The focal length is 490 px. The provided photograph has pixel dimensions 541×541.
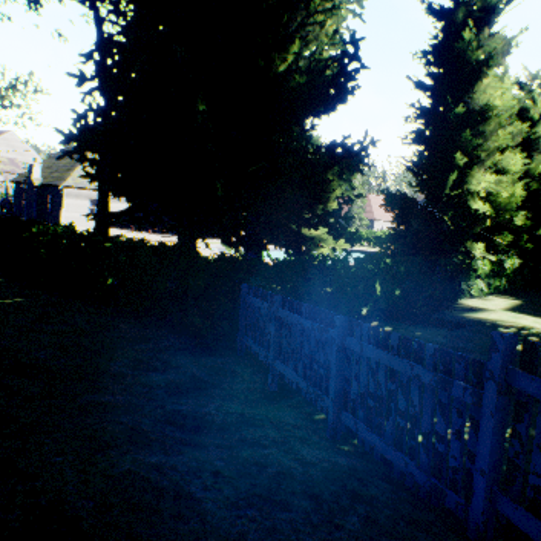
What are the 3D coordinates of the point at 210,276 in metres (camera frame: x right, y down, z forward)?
(-1.22, 0.12, 10.88)

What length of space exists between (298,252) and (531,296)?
39.7 ft

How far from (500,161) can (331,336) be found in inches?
972

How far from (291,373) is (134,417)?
227cm

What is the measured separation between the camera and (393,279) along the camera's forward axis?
1495cm

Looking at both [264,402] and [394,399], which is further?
[264,402]

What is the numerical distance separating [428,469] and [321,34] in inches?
791

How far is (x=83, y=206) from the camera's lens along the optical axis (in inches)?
1850

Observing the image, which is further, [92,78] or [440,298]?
[92,78]

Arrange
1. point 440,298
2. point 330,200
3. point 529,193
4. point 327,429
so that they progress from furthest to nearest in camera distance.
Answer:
point 529,193
point 330,200
point 440,298
point 327,429

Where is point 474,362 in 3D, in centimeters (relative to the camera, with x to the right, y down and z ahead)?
(142, 65, 327)

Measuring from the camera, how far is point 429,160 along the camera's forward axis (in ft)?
73.5

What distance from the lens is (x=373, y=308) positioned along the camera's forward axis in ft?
46.2

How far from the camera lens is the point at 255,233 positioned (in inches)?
846

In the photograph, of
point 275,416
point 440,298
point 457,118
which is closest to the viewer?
point 275,416

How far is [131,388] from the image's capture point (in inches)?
319

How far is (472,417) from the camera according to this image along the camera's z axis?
3.26 meters

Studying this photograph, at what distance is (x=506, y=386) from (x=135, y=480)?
8.49 ft

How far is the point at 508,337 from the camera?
290 cm

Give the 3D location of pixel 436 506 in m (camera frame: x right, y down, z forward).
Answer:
(1.27, 1.81, 3.64)

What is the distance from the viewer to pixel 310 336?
6.54 meters

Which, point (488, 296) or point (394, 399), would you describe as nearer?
point (394, 399)

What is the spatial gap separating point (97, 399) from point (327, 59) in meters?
18.4
